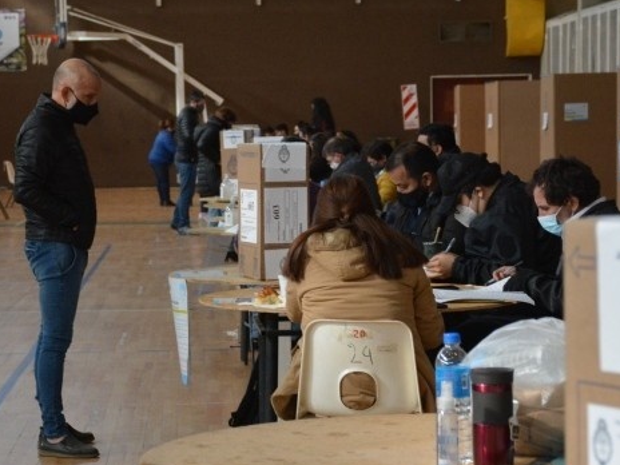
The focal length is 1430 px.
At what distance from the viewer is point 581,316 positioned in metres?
1.25

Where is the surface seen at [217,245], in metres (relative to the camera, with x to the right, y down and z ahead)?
(-0.88, 0.12, 13.55)

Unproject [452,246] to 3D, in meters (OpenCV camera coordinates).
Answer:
(0.60, 0.06, 6.00)

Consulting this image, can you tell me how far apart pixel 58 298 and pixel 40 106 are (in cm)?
72

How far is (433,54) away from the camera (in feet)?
73.6

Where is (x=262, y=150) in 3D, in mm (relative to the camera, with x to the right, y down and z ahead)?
(-189, -327, 5682)

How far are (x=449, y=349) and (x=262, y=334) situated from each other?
2.14 meters

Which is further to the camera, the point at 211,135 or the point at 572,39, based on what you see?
the point at 572,39

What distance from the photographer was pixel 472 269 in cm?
551

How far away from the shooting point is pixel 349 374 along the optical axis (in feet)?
12.7

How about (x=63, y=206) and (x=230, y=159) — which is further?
(x=230, y=159)

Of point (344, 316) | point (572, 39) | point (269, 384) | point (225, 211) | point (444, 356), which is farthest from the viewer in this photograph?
point (572, 39)

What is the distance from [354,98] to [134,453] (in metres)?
17.3

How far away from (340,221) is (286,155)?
4.98 ft

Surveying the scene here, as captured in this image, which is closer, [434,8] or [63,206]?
[63,206]

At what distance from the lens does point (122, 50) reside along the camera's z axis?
22.1 meters

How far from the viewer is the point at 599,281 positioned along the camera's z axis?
1.23 m

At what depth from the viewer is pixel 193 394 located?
261 inches

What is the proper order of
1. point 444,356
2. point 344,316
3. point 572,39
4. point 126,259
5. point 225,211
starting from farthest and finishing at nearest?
point 572,39 > point 126,259 > point 225,211 > point 344,316 > point 444,356

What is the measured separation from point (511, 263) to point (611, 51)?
13060 mm

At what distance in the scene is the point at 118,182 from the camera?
74.7 ft

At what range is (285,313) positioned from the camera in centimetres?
482

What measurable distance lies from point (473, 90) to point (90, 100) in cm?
890
